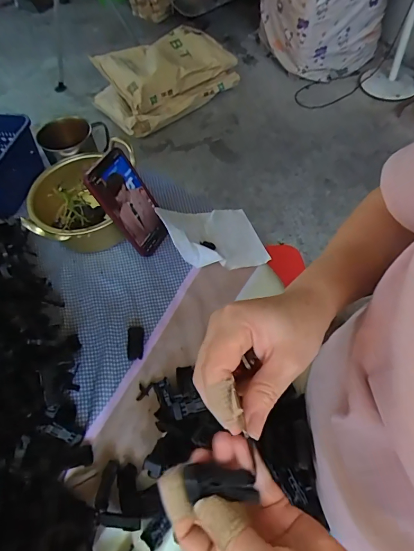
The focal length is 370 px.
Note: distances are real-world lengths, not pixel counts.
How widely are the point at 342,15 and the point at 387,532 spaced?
248.2 cm

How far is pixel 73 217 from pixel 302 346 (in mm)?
436

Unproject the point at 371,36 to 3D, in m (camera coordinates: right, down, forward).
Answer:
(0.998, -1.450, 2.212)

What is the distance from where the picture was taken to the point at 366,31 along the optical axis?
2.181m

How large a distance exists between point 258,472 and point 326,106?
2.278 meters

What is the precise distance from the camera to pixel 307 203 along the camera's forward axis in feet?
5.522

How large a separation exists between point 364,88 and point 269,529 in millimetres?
2504

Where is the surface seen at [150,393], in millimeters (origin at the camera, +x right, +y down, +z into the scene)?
(-73, 151, 469)

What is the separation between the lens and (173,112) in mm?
2120

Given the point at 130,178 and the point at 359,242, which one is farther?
the point at 130,178

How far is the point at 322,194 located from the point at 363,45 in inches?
48.17

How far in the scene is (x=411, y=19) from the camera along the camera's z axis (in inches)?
74.80

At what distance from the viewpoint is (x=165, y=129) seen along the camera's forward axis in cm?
207.5

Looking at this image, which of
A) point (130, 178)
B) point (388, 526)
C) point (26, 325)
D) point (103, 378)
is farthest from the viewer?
point (130, 178)

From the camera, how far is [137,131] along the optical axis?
2040 mm

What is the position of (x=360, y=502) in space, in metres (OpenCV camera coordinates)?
(0.111, 0.164, 0.264)

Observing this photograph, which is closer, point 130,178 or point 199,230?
point 130,178

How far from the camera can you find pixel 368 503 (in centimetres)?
25.6

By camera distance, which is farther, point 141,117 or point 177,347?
point 141,117

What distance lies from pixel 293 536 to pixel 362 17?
8.650ft

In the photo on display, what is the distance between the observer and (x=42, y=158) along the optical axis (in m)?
0.740

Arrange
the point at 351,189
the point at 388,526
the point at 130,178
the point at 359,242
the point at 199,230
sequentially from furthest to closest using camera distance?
the point at 351,189
the point at 199,230
the point at 130,178
the point at 359,242
the point at 388,526

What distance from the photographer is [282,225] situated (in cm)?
162.3
